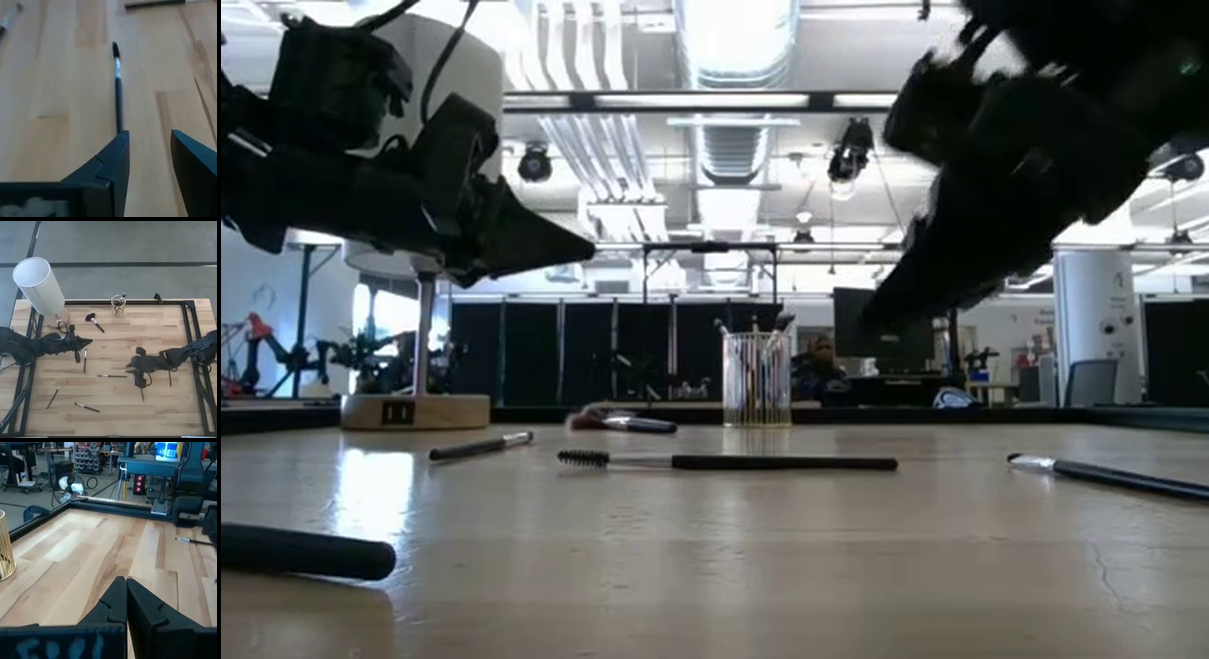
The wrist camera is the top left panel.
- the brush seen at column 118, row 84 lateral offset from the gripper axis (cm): 2.8 to the left
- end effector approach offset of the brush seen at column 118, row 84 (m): 0.105
